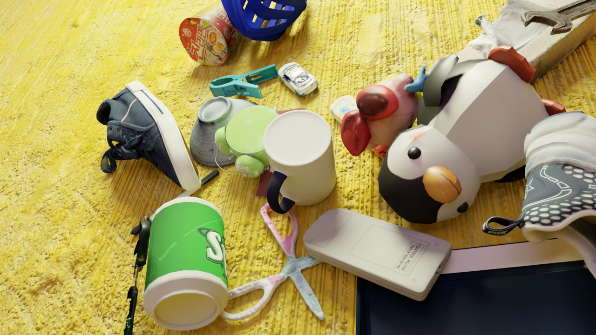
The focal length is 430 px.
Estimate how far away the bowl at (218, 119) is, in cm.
65.8
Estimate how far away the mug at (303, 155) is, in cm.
51.5
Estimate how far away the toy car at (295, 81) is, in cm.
68.9
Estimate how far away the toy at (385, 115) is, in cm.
52.8
